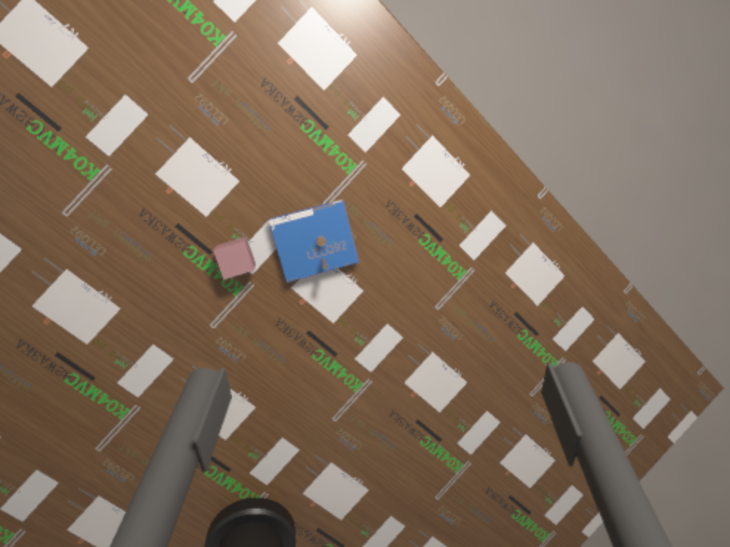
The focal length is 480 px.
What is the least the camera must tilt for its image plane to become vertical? 74°
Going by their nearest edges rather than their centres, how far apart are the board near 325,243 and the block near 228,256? 2.3 cm
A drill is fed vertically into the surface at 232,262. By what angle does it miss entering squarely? 0°
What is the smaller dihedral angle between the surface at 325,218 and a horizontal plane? 0°
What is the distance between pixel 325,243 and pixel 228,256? 8.8 cm
